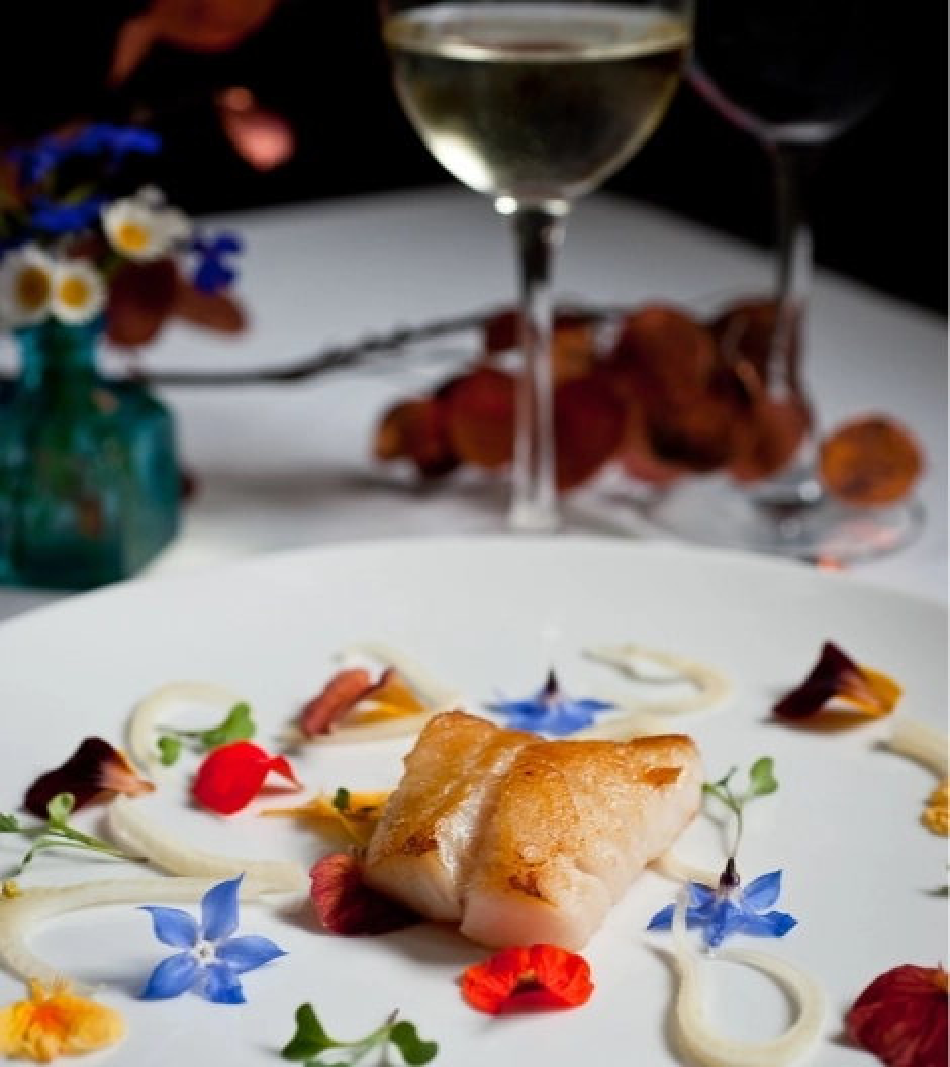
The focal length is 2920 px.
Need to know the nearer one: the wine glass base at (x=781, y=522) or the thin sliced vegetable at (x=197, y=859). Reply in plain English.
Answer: The thin sliced vegetable is closer.
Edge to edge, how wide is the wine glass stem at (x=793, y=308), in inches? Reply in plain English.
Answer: 0.3 in wide.
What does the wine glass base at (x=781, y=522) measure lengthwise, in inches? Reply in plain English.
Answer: 2.8 in or so.
